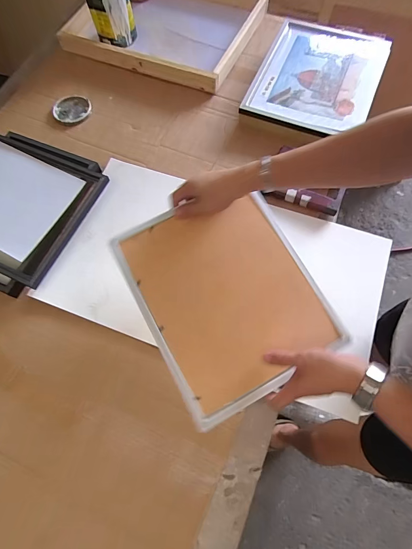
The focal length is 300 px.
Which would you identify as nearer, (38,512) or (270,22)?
(38,512)

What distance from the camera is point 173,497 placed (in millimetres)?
475

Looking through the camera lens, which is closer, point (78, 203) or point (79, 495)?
point (79, 495)

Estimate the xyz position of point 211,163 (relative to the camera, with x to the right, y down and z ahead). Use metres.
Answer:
(0.013, -0.251, 0.690)

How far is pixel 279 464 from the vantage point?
3.741 feet

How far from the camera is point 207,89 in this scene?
764 mm

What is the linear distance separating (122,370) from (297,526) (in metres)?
1.02

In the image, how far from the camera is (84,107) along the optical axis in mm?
755

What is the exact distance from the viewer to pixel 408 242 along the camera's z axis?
147.4 cm

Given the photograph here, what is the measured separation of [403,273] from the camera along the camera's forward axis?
1.39 metres

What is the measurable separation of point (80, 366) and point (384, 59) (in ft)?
3.27

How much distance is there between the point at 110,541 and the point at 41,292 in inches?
16.43

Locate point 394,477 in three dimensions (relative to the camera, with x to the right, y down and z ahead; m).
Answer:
(0.363, 0.390, 0.585)

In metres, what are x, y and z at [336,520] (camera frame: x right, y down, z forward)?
(0.462, 0.871, 1.076)

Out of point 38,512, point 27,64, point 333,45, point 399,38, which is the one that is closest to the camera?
point 38,512

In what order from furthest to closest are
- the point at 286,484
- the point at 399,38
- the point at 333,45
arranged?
the point at 399,38 > the point at 286,484 > the point at 333,45

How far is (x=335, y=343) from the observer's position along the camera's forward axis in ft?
1.53

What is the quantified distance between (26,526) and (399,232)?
5.609 ft

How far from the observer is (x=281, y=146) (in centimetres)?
68.7

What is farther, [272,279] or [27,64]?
[27,64]

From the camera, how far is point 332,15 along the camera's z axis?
4.114 feet

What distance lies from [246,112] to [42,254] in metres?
0.53

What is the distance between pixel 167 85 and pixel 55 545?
3.191 ft
